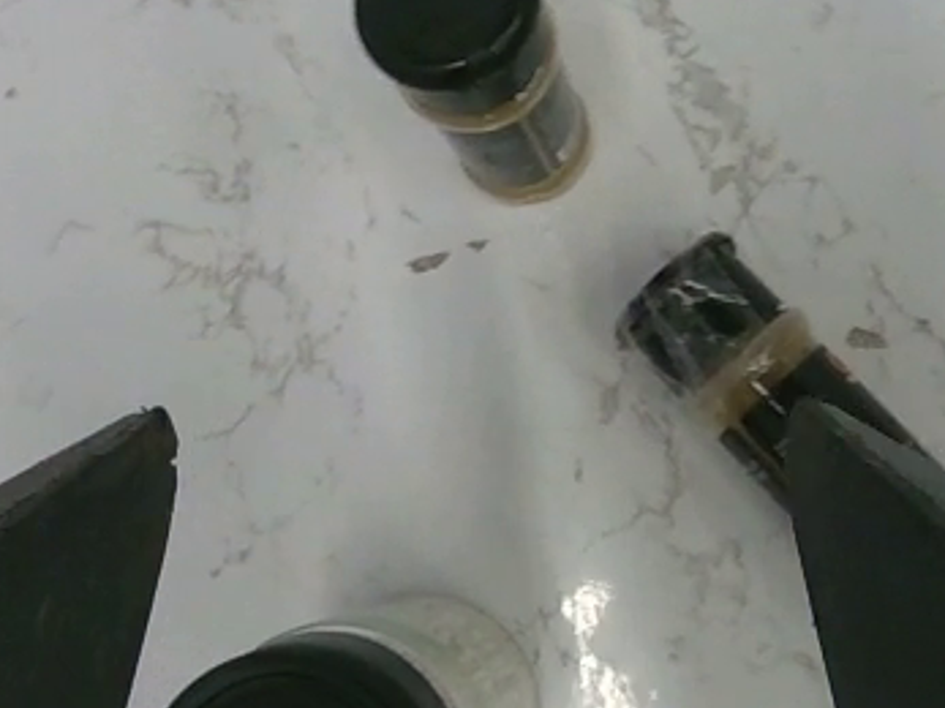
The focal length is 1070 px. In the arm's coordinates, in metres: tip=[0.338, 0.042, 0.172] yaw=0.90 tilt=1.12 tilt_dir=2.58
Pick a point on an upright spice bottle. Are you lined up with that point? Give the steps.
Upright spice bottle: at (475, 50)
Spot straight below the gripper: (613, 491)
Error right in the picture ≈ -0.014 m
Error up in the picture ≈ 0.086 m
Picture right, in the arm's axes = (cos(yaw), sin(yaw)) = (cos(0.90), sin(0.90)) = (0.622, 0.783)
Picture up, in the arm's axes = (-sin(yaw), cos(yaw)) = (-0.783, 0.622)
Move = error right × picture right + error up × picture up = -0.014 × (0.622, 0.783) + 0.086 × (-0.783, 0.622) = (-0.076, 0.043) m
Goal = tip + move = (0.338, 0.042) + (-0.076, 0.043) = (0.262, 0.085) m
Length of the move = √((-0.076)² + 0.043²) = 0.087 m
Lined up (within 0.02 m)? 0.087 ≥ 0.02, so no
